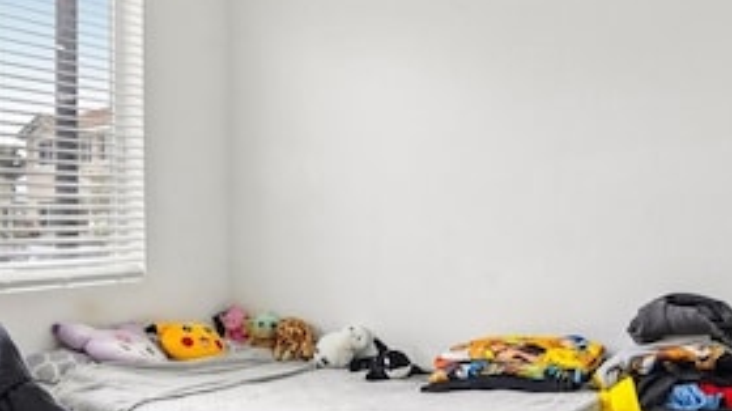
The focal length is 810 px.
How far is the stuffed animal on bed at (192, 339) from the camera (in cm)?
351.6
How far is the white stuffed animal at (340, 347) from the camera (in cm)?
349.8
